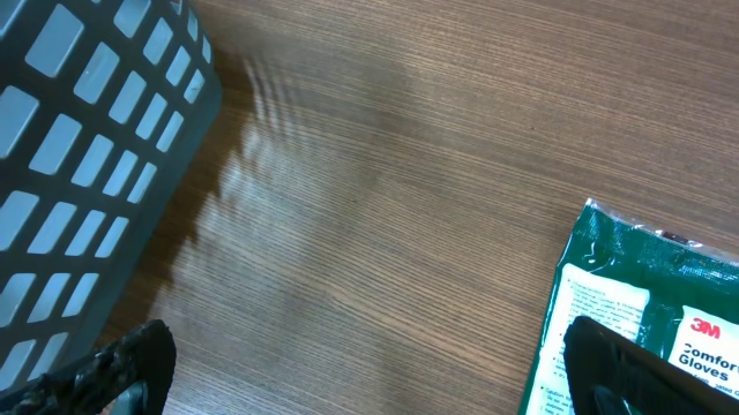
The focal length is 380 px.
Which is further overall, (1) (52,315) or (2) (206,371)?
(2) (206,371)

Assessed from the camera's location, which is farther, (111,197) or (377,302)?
(377,302)

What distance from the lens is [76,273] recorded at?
20.8 centimetres

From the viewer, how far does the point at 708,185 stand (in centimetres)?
25.7

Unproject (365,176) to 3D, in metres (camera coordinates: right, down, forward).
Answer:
(-0.004, -0.023, 0.277)

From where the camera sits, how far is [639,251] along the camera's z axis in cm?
24.2

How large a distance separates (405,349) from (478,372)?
48 millimetres

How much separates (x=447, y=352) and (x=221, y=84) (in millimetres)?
270

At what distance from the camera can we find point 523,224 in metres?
0.260

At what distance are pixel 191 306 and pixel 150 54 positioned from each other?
16.6cm

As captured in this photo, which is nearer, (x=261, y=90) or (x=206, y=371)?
(x=206, y=371)

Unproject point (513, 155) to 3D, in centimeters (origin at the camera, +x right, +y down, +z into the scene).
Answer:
(10.3, -3.9, 27.3)

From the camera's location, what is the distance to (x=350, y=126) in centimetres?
28.8

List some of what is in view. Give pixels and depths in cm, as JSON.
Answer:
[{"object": "grey basket", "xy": [82, 196], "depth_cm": 18.9}, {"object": "green glove pack", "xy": [646, 311], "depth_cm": 22.8}]

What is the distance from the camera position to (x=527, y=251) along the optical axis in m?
0.256

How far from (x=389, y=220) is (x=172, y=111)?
15.8 centimetres

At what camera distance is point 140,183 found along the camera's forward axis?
231 millimetres

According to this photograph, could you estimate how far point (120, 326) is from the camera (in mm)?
265
